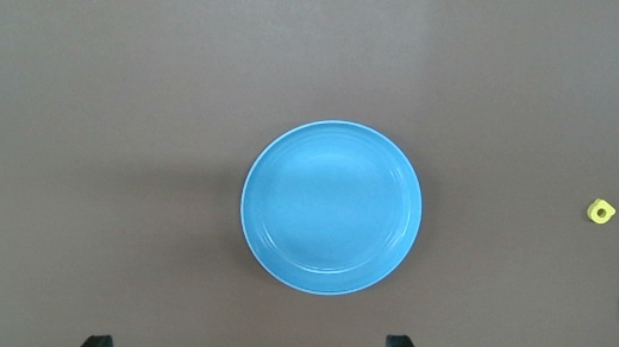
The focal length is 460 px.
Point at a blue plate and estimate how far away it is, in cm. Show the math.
Position in the image: (330, 195)
Edges: (241, 207), (420, 207)
Span in the image = 420 − 241 = 179 px
Real span ≈ 19.7 cm
Depth = focal length × real span / span in the image = 460 × 19.7 / 179 = 50.6 cm
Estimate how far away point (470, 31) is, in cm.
49.3
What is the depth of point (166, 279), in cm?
54.3
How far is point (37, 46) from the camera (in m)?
0.494
